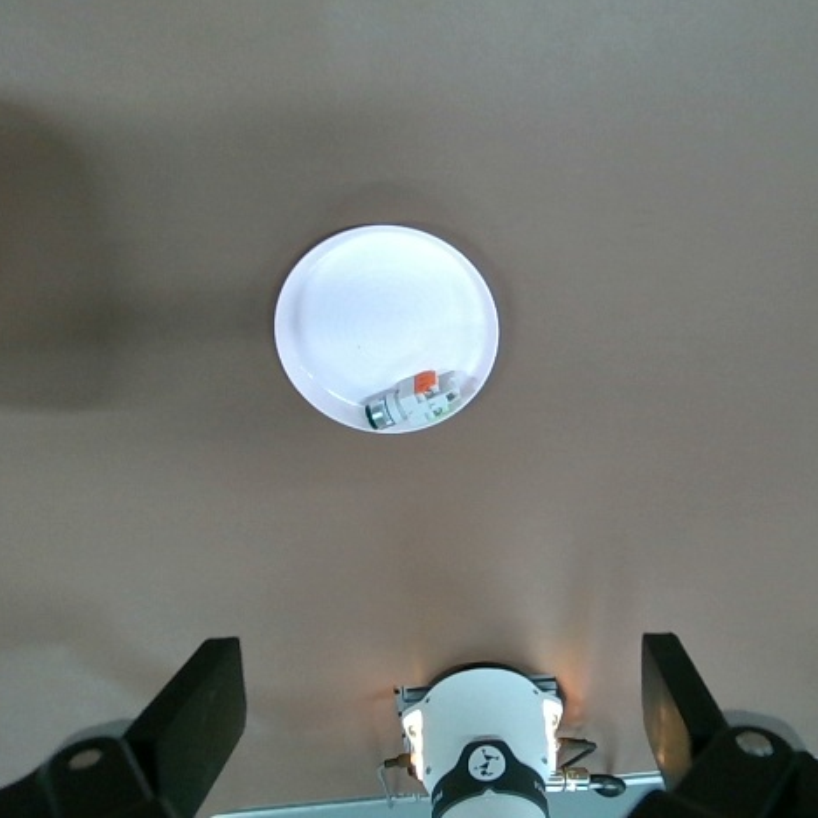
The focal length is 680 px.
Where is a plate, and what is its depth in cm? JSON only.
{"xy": [385, 303], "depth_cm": 56.5}
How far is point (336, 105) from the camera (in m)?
0.498
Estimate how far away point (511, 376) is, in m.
0.609
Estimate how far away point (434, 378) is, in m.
0.588
